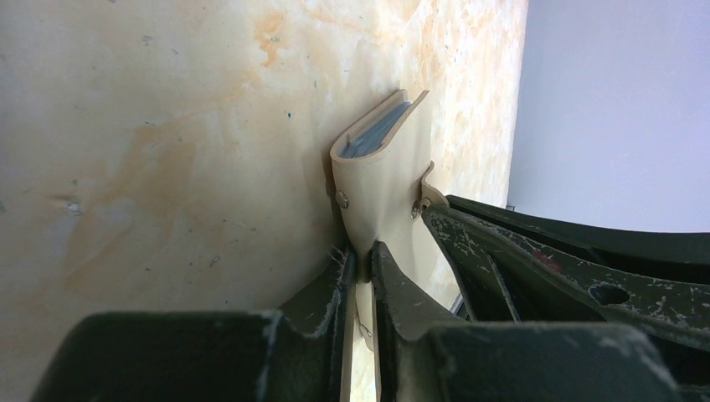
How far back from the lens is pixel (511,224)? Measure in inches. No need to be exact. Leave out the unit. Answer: 6
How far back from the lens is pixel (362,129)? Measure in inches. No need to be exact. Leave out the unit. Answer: 6
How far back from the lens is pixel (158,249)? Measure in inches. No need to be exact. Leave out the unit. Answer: 3
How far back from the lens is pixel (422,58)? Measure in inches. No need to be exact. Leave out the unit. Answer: 8
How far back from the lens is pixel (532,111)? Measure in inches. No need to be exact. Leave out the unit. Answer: 23
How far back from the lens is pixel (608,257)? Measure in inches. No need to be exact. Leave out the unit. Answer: 5
